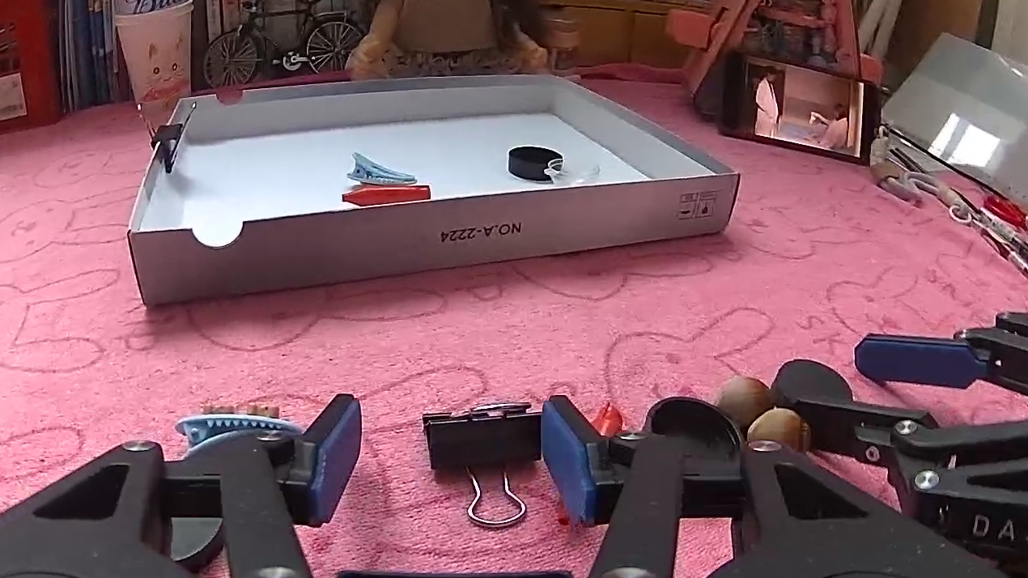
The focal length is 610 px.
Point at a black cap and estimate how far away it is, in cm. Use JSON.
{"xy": [533, 162], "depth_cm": 36.6}
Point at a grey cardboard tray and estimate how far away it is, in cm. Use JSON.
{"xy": [443, 239], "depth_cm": 26.0}
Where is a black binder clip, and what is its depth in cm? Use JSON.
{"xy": [481, 447], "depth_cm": 16.7}
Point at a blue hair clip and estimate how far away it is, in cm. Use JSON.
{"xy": [378, 170], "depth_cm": 33.2}
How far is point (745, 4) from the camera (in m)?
0.467
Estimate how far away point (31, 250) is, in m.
0.271
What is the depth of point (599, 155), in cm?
41.3
